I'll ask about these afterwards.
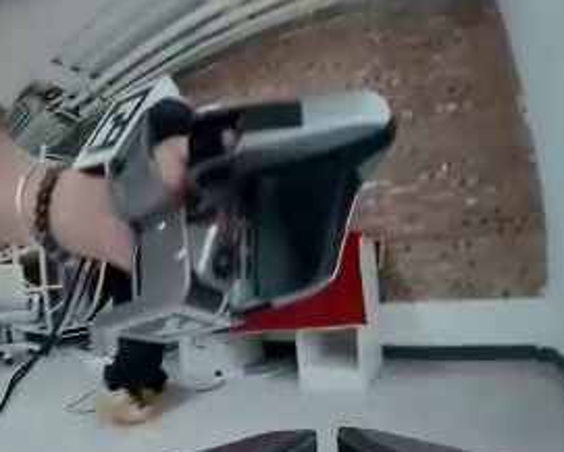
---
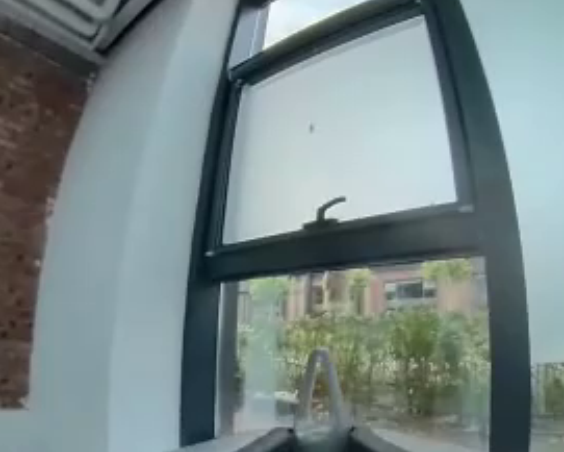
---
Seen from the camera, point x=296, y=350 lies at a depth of 0.89 meters.
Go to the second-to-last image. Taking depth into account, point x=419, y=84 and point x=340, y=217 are 1.99 meters apart.
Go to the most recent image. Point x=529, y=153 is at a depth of 0.63 meters.
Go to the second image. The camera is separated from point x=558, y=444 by 0.41 meters.
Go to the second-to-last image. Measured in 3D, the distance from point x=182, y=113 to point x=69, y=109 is 3.90 meters.
